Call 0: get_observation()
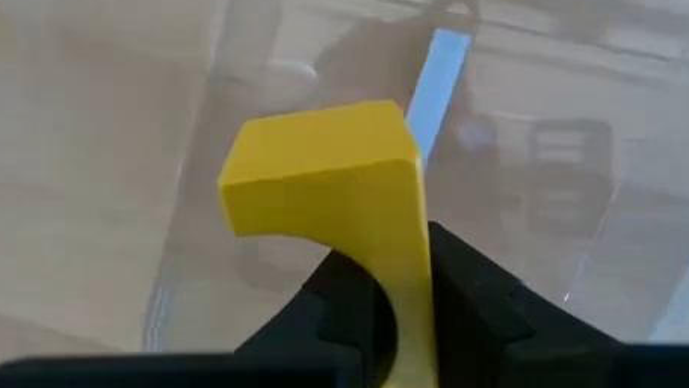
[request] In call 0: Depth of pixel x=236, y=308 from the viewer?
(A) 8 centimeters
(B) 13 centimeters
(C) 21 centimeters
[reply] (B) 13 centimeters
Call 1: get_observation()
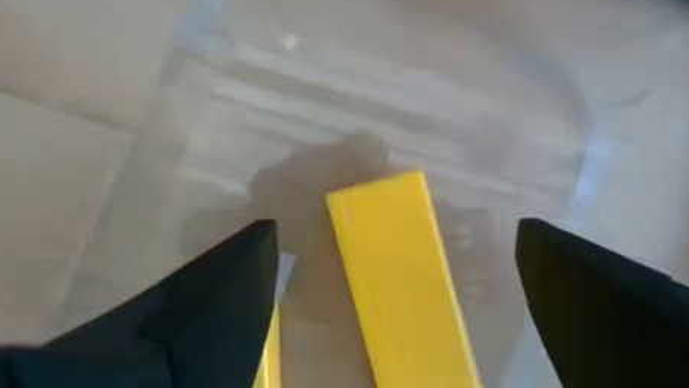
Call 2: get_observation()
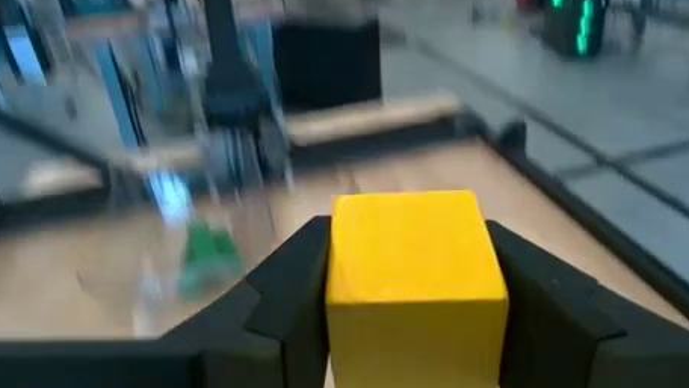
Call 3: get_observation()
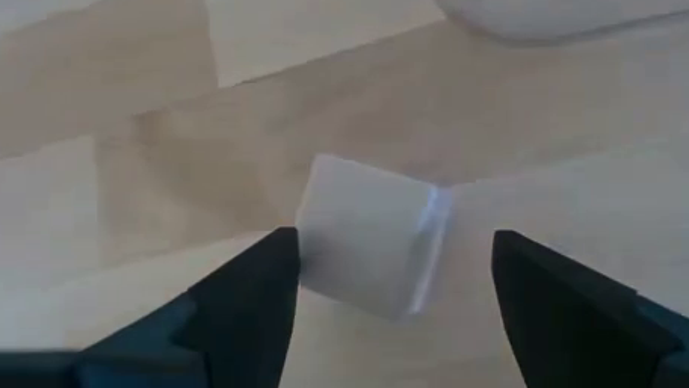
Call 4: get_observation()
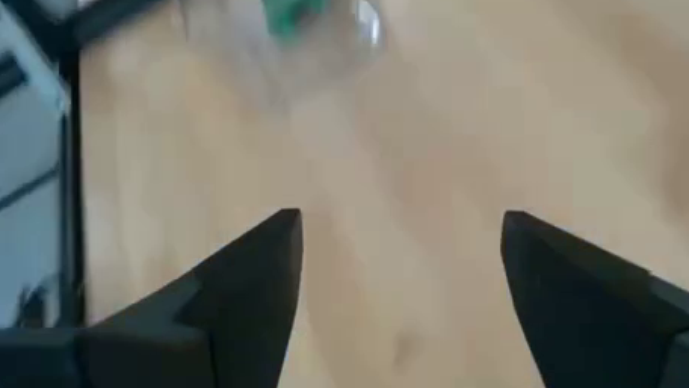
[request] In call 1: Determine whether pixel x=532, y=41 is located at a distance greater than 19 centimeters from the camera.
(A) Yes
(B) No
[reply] (B) No
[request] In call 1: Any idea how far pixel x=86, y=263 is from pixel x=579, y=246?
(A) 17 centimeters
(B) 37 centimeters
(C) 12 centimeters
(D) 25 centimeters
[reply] (C) 12 centimeters
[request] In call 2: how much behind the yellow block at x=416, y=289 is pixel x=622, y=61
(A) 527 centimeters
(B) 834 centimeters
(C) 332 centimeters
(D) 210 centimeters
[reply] (C) 332 centimeters
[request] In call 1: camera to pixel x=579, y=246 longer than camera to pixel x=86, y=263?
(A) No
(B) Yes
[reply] (A) No
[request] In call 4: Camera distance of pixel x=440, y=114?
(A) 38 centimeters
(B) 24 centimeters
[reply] (A) 38 centimeters
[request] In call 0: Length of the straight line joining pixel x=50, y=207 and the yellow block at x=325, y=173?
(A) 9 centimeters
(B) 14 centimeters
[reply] (A) 9 centimeters
